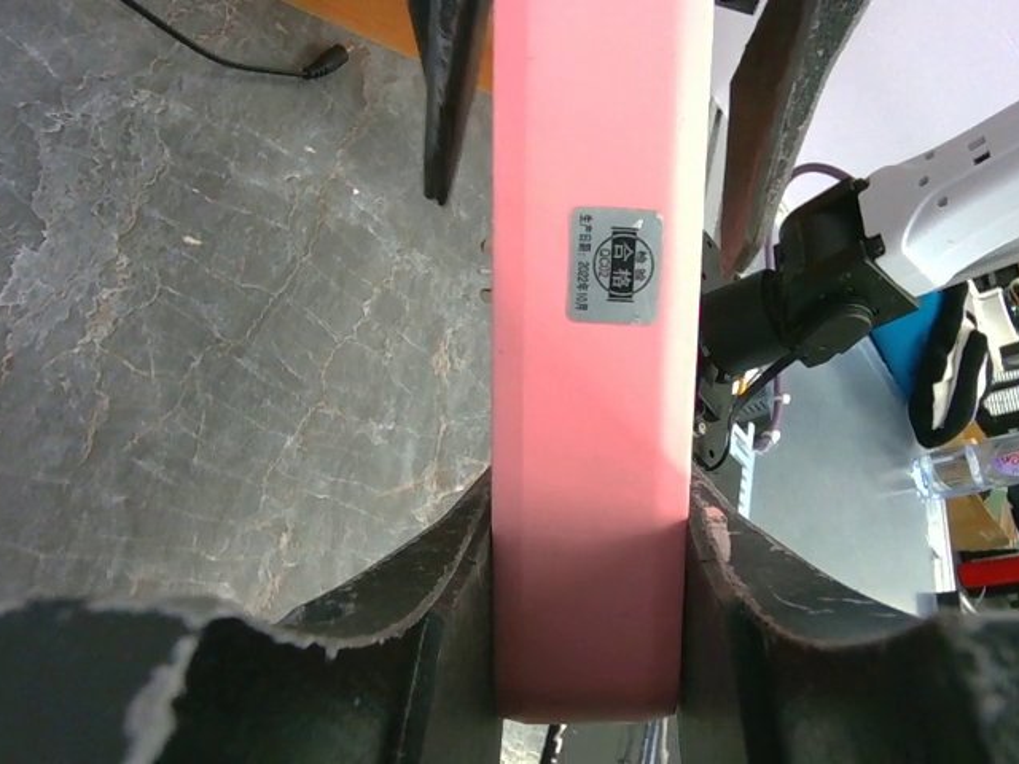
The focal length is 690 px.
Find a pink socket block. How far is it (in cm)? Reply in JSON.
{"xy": [604, 59], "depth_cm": 9.4}
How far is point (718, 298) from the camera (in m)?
0.473
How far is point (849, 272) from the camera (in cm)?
38.5
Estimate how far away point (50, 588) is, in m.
0.181
